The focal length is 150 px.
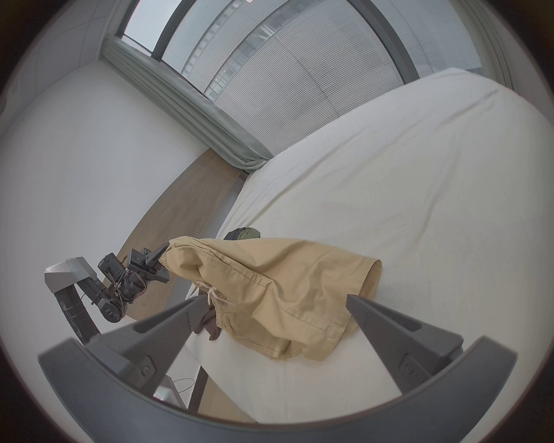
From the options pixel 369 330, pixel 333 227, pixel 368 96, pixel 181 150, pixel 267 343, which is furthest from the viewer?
pixel 181 150

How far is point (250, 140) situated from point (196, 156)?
50.9 cm

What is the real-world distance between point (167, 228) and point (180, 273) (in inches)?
30.78

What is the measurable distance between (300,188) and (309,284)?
1.424ft

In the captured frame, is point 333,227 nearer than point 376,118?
Yes

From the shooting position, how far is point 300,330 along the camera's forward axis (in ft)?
0.670

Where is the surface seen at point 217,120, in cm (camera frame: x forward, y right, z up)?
(103.9, -48.7, 83.3)

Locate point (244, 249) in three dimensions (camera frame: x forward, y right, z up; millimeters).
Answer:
(344, -76, -66)

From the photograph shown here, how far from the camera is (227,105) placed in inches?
41.52

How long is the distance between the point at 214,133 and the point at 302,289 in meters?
1.355

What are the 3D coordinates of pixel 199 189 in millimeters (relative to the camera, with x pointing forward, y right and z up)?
(1075, -605, 248)

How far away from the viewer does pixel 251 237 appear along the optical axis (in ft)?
1.960

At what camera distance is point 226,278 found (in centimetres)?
28.3

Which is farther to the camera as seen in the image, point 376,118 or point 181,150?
point 181,150

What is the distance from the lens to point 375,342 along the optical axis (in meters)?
0.057

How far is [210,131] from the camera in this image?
1103 mm

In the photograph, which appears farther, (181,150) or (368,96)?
(181,150)

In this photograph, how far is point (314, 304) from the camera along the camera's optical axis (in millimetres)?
233

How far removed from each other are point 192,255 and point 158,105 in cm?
163.4

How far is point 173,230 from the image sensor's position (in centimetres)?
86.6

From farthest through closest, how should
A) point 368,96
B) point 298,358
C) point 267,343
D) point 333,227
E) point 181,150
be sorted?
1. point 181,150
2. point 368,96
3. point 333,227
4. point 267,343
5. point 298,358

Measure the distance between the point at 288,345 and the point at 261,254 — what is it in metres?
0.205

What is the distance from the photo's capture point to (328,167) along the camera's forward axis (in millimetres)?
558
